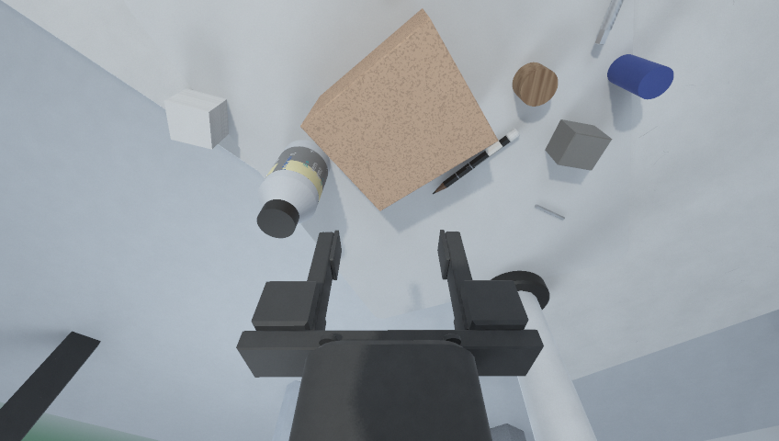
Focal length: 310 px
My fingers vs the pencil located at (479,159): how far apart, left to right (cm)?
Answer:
Approximately 9.0 centimeters right.
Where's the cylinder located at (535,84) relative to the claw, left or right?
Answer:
Going by the photo, right.
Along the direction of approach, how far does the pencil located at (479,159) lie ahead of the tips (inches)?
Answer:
7.1 inches ahead.
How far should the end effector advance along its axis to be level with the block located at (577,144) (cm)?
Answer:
About 15.4 centimeters along the axis.
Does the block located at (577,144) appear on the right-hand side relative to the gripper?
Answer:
Yes
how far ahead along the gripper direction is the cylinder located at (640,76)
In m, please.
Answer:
Approximately 0.147 meters.
